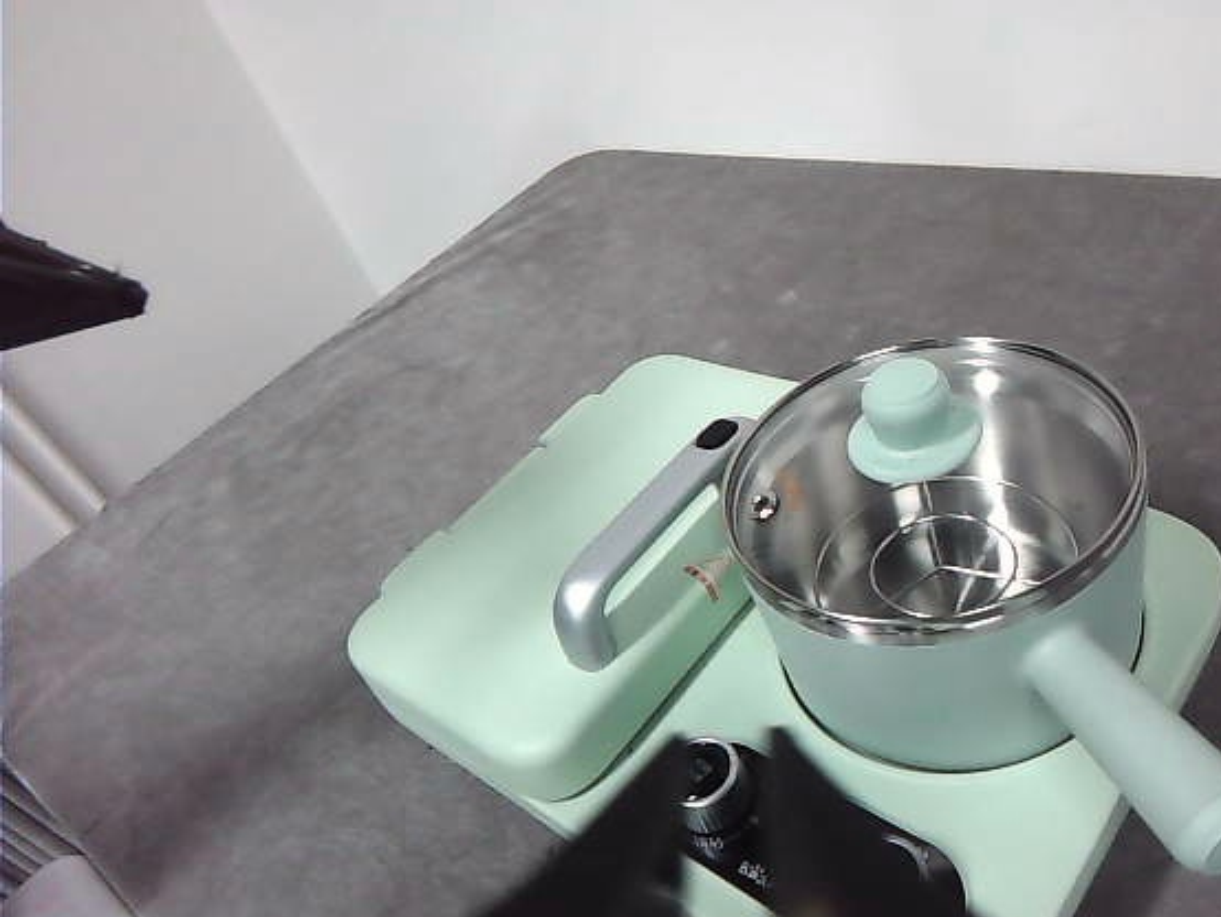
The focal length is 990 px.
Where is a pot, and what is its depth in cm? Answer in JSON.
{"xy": [933, 508], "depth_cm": 40.7}
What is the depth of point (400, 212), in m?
1.488
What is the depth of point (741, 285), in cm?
80.1
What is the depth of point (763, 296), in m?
0.781
